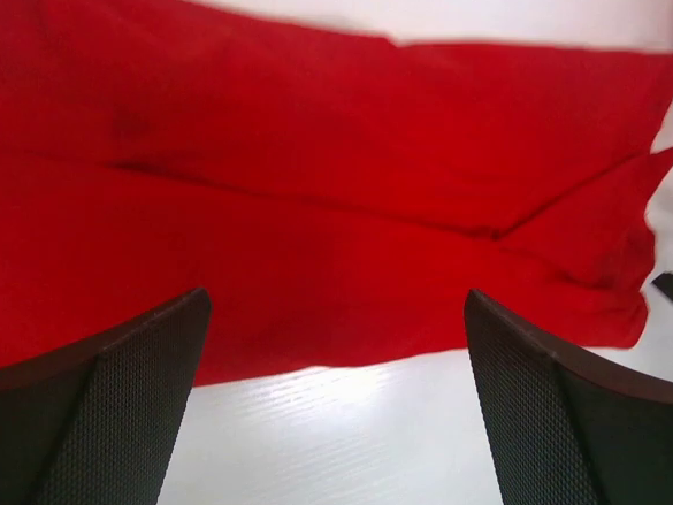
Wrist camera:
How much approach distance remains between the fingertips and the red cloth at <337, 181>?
4.5 in
